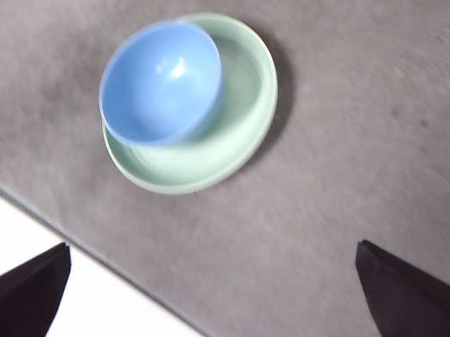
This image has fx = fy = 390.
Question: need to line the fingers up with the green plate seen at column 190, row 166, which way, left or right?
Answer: left

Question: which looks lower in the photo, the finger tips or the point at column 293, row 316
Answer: the point at column 293, row 316

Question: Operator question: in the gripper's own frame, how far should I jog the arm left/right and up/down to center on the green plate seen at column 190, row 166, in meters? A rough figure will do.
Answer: 0.02 m to the left / 0.08 m down

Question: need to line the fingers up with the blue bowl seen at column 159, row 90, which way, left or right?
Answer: left

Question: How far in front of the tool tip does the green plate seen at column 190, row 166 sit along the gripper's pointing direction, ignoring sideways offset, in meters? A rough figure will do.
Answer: 0.27 m

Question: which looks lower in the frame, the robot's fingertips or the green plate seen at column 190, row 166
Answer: the robot's fingertips

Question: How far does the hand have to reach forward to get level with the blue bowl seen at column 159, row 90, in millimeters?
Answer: 329 mm

